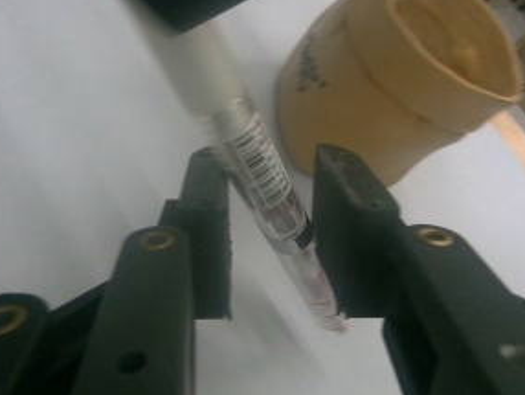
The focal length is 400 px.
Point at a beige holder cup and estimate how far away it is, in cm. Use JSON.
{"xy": [402, 74], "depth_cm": 12.9}
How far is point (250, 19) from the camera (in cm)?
22.2
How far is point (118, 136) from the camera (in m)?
0.149
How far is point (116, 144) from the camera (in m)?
0.147
